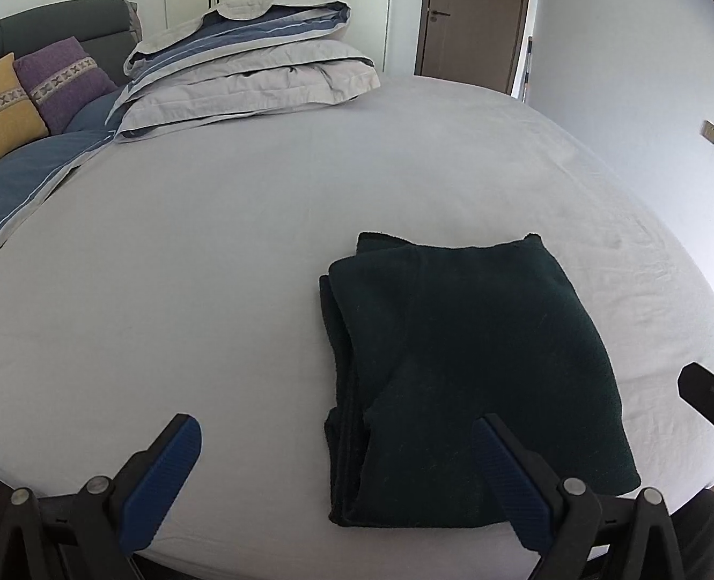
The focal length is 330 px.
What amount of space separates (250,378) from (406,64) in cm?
299.5

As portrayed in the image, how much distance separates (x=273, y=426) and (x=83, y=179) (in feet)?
2.337

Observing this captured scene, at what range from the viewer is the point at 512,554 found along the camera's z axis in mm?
157

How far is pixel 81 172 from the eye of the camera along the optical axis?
54.0 cm

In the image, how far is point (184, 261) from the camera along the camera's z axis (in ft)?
1.099

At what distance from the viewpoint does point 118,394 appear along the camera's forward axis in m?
0.214

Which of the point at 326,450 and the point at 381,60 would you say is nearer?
the point at 326,450

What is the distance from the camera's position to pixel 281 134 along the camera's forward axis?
610 mm

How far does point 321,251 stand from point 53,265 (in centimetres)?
40.1

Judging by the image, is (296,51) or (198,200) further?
(296,51)

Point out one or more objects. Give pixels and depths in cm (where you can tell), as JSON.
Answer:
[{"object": "brown door", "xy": [473, 13]}, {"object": "bed", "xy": [205, 291], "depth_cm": 30.5}, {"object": "dark green garment", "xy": [468, 372]}, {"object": "purple cushion", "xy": [63, 80]}]

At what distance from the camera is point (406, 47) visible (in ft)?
7.361

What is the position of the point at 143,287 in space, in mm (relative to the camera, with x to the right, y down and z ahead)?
(-229, -7, 302)

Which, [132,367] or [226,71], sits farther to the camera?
[226,71]

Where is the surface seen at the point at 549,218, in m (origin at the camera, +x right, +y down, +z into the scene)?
(0.319, -0.123, 0.470)

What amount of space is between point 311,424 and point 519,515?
0.172 m

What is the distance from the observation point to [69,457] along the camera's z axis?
0.544ft

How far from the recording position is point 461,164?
565 millimetres
